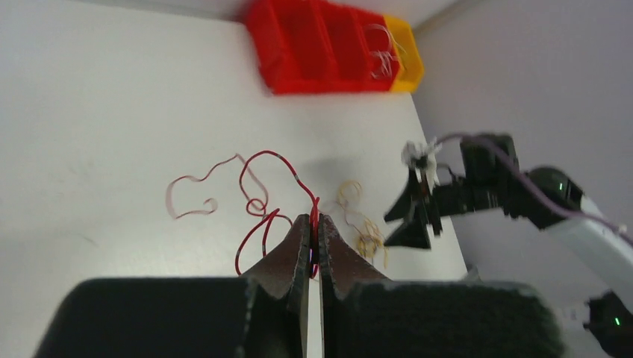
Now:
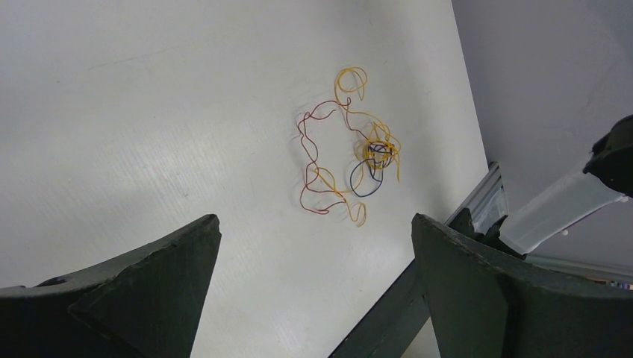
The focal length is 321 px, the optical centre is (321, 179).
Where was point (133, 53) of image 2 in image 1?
[215, 163]
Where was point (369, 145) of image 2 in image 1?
[361, 238]
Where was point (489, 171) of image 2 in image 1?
[468, 270]
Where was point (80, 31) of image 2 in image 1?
[190, 149]
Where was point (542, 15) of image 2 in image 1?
hidden
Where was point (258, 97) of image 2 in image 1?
[285, 195]
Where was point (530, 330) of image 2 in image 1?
on the gripper
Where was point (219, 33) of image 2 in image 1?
[265, 154]
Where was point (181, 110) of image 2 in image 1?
[236, 199]
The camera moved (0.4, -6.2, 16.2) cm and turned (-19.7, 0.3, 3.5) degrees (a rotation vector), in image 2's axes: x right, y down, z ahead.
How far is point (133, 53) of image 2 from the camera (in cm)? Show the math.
Same point in image 1: (215, 163)
Lens distortion: small
Without the rotation = (215, 163) rotated by (19.7, -0.3, -3.5) degrees = (200, 53)
Shift in x = 200 - 133 = 67 px
Pixels from centre = 200 - 321 = -121 px
Depth = (focal length · move right - pixels from centre · move ahead) / shift = (321 · 0.4 - (-121) · 16.2) / 67 = (128.4 - (-1960.2)) / 67 = 2088.6 / 67 = 31.2 cm
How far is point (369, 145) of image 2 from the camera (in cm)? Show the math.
Same point in image 1: (361, 238)
Lens distortion: small
Without the rotation = (361, 238) rotated by (19.7, -0.3, -3.5) degrees = (359, 124)
Shift in y = 124 - 145 = -21 px
Pixels from centre = 124 - 179 = -55 px
Depth = (focal length · move down - pixels from centre · move ahead) / shift = (321 · (-6.2) - (-55) · 16.2) / (-21) = (-1990.2 - (-891)) / (-21) = -1099.2 / (-21) = 52.3 cm
